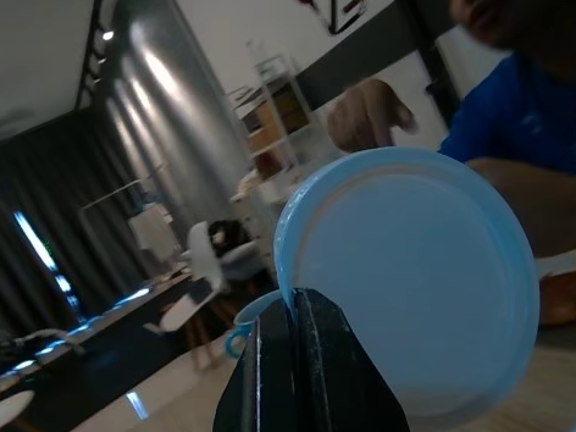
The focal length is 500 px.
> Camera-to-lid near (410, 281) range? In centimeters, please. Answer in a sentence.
The z-distance from the camera to the lid near (410, 281) is 13.5 cm.
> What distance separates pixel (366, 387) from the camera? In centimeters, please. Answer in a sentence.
Seen from the camera, pixel (366, 387) lies at a depth of 7.4 cm.
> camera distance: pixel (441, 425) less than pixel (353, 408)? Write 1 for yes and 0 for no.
0
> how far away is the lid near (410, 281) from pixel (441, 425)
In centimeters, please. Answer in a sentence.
Taking depth into account, pixel (441, 425) and the lid near (410, 281) are 3.7 cm apart.
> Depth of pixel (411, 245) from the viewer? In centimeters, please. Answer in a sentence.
Pixel (411, 245) has a depth from the camera of 13.7 cm.
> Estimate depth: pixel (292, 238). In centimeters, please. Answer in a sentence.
The z-distance from the camera to pixel (292, 238) is 12.5 cm.
